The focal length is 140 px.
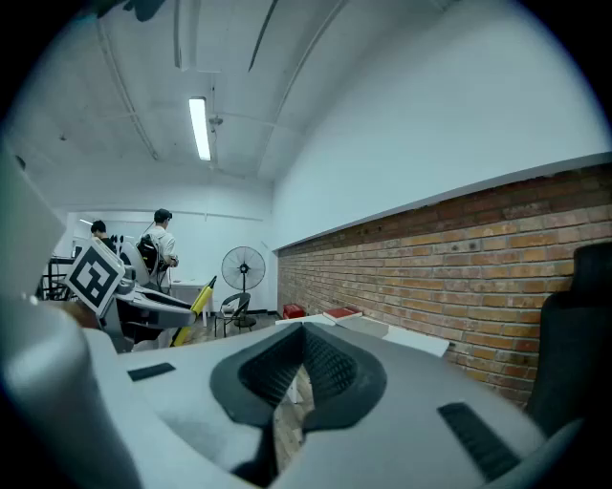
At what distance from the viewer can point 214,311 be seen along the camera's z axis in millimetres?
2432

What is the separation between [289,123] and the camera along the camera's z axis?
1.700 meters

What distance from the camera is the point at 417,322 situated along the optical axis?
601mm

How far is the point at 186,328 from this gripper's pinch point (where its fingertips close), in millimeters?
209

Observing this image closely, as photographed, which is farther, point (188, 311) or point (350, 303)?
point (350, 303)

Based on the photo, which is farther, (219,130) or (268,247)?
(268,247)

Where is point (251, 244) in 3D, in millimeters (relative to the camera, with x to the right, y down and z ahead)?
(-1116, -28, 2876)

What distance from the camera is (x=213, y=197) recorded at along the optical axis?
264.9 centimetres

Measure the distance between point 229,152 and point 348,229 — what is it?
8.667 feet

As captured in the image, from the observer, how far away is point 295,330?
97mm

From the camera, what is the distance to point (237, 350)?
2.54 inches

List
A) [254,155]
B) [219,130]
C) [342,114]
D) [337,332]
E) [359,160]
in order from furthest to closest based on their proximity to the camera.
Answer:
[254,155] > [219,130] > [342,114] > [359,160] > [337,332]

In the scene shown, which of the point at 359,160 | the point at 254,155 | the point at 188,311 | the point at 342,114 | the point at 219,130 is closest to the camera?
the point at 188,311

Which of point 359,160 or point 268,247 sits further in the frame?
point 268,247

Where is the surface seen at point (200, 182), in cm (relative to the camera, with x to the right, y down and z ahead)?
(-226.5, -136.4, 254.7)

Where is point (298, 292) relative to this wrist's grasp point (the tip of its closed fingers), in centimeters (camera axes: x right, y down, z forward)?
(-9.3, 58.9, 183.2)

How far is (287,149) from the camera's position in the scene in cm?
221.3

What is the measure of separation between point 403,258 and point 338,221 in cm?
53.2

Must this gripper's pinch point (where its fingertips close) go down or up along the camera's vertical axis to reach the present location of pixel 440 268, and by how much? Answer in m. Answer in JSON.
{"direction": "down", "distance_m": 0.055}

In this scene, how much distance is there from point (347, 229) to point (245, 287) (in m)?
1.997

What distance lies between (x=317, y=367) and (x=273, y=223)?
2.984m

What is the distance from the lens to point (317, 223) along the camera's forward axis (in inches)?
53.06

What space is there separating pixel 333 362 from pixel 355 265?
1.069m

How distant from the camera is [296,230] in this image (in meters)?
1.779

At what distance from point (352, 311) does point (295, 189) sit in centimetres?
168.4

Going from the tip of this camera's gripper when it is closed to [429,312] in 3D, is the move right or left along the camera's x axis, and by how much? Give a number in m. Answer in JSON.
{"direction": "right", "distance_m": 0.627}

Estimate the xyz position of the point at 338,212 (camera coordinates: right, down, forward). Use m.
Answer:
(0.252, -0.259, 1.073)
